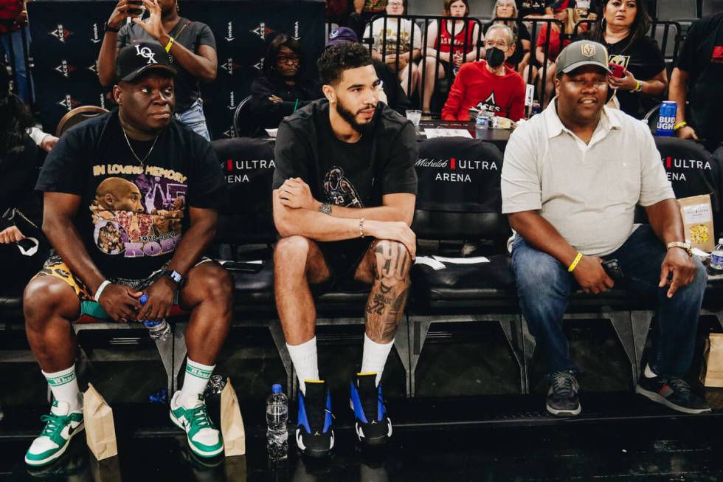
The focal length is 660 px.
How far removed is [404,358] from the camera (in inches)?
116

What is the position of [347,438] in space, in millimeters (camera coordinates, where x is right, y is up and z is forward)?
(-57, -782, 2605)

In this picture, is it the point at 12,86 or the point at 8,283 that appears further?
the point at 12,86

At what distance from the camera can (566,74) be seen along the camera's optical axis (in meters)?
2.92

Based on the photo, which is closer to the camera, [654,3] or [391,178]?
[391,178]

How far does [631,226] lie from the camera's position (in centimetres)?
300

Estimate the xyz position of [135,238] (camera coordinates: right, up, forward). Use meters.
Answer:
(-0.93, 0.01, 2.70)

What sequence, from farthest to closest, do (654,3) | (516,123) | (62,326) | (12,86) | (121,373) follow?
(654,3)
(12,86)
(516,123)
(121,373)
(62,326)

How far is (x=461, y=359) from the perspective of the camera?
3318 millimetres

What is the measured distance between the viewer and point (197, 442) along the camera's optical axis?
2.48m

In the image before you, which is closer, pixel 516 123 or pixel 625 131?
pixel 625 131

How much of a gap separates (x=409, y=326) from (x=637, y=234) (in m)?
1.13

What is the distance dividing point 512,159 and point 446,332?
40.2 inches

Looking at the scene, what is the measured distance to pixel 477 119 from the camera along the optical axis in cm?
457

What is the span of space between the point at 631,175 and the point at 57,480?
8.64 ft

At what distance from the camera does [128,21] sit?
13.1 ft

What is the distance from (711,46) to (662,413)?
2.71 meters

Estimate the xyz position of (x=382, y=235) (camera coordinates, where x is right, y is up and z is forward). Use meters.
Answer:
(0.08, 0.02, 2.65)

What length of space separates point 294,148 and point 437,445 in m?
1.33

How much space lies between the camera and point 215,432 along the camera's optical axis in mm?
2520

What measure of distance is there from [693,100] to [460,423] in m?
3.04

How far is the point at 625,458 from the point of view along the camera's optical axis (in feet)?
8.21

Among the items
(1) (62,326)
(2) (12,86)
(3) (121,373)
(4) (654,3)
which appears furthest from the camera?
(4) (654,3)
